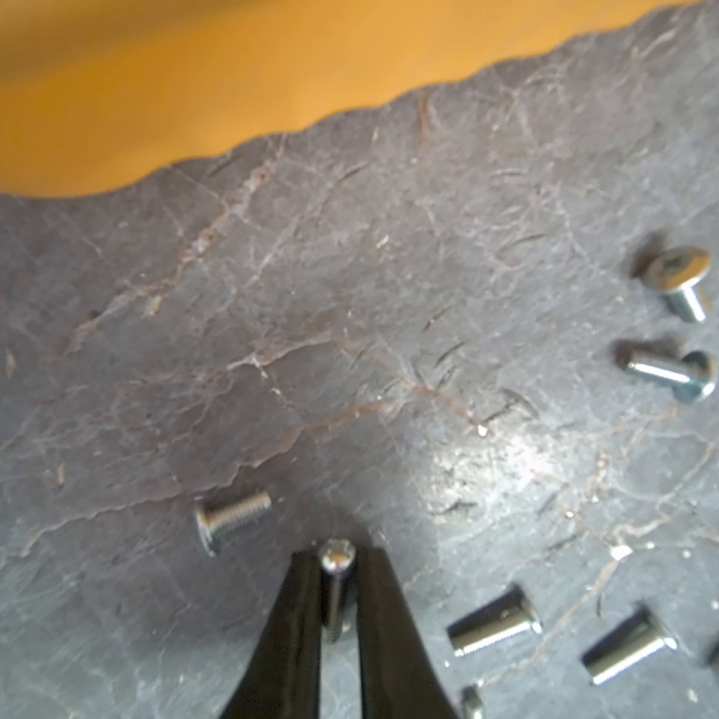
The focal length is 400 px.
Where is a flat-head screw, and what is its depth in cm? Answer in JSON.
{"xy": [649, 637], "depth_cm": 10.0}
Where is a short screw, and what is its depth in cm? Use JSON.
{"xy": [689, 375], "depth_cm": 8.7}
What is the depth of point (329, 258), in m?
0.09
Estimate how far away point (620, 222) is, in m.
0.09
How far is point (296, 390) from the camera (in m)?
0.09
